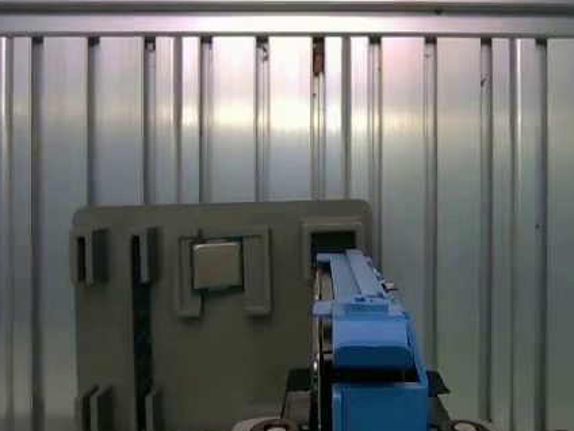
Prompt: Which of the disk located at <363, 385> and the holder plate located at <222, 330> is at the front, depth-wise?
(A) the disk (B) the holder plate
Response: A

Prompt: Estimate depth: pixel <100, 224>.
(A) 252 mm (B) 382 mm (C) 166 mm (D) 581 mm
Response: B

Prompt: what's the gap in depth from pixel <425, 430> to pixel <306, 217>
(A) 611 mm (B) 947 mm (C) 254 mm (D) 394 mm
Response: C

Prompt: Pixel <84, 367> closer than 200 mm to the lens?
(A) No (B) Yes
Response: A

Prompt: I want to know how far pixel <164, 335> is from the holder plate located at <222, 330>.
(A) 41 mm (B) 29 mm
Response: A

